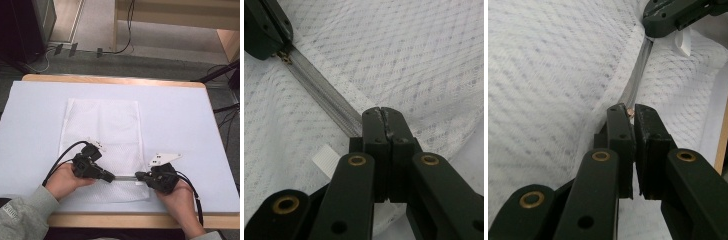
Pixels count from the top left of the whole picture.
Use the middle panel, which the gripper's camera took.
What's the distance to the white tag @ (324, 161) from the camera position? It's 8.3 centimetres away.
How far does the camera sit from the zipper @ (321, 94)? The camera is 11.8 centimetres from the zipper @ (321, 94).
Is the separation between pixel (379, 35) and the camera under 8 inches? Yes
